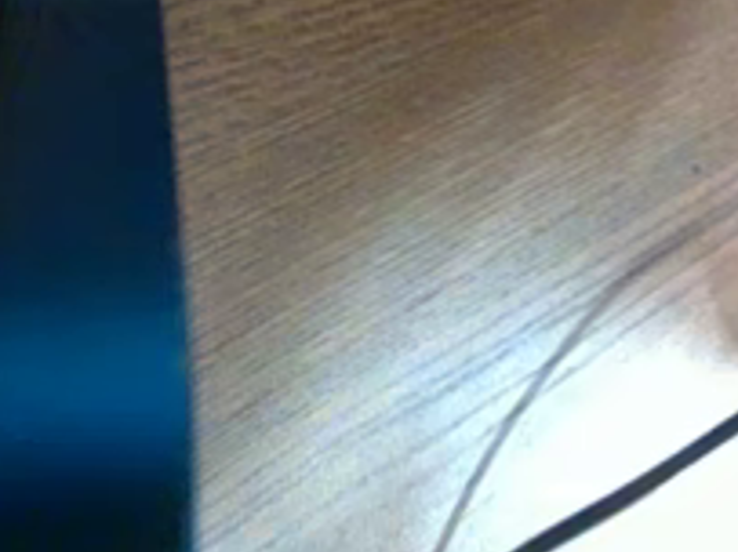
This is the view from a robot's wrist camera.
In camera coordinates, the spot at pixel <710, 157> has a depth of 11.2 in.
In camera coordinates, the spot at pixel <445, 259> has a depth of 7.9 in.
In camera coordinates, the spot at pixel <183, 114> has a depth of 5.1 in.
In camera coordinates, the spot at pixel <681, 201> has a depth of 11.1 in.
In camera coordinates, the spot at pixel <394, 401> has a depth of 8.2 in.
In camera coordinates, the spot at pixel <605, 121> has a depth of 9.0 in.
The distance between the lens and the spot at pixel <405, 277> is 7.5 in.
